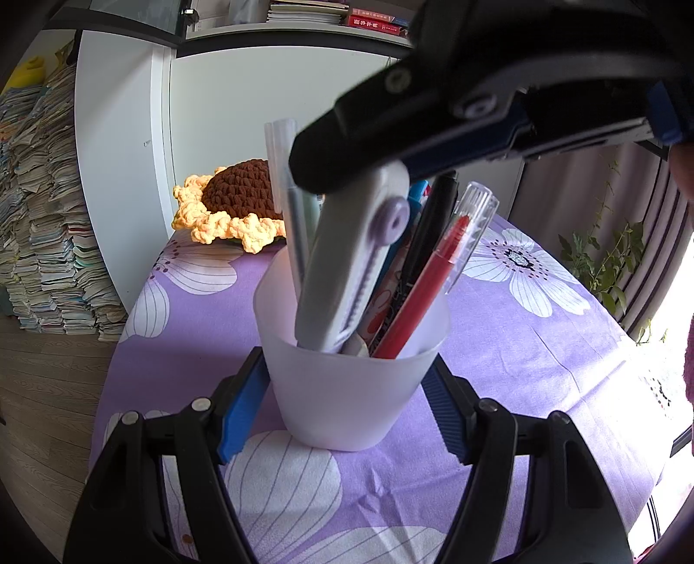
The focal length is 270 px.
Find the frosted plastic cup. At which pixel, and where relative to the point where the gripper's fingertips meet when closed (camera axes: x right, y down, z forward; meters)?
(347,391), offset (0.000, 0.000, -0.050)

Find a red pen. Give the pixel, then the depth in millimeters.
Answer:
(430, 282), 92 millimeters

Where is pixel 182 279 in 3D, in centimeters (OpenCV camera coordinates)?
(-16.8, -0.5, 23.1)

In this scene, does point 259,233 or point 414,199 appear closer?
point 414,199

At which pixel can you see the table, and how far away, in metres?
(542, 347), 0.202 metres

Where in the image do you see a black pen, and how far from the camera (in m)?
(430,230), 0.095 m

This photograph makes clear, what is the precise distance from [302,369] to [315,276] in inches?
1.21

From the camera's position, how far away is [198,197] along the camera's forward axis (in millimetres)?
264

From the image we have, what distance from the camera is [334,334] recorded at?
74 mm

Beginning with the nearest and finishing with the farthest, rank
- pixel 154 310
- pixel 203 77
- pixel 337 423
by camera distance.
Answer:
pixel 337 423, pixel 154 310, pixel 203 77

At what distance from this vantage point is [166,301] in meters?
0.204

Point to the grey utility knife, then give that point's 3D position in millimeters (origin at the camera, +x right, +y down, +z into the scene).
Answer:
[347, 269], at (0, -3, 61)

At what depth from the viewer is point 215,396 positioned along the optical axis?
0.254 feet

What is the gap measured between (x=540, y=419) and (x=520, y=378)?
136 mm

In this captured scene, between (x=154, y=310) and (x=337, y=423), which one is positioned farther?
(x=154, y=310)

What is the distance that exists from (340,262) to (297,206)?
4.5 cm

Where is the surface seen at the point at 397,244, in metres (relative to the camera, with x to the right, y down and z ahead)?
(0.019, -0.016, 0.105)

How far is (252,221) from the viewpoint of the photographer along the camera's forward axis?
0.230 meters

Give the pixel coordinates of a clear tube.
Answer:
(280,161)

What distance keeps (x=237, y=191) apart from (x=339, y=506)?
27.6 centimetres

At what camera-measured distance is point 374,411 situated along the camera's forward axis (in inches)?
3.61

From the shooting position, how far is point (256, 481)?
10.5 cm

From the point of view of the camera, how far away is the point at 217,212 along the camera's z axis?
229 mm
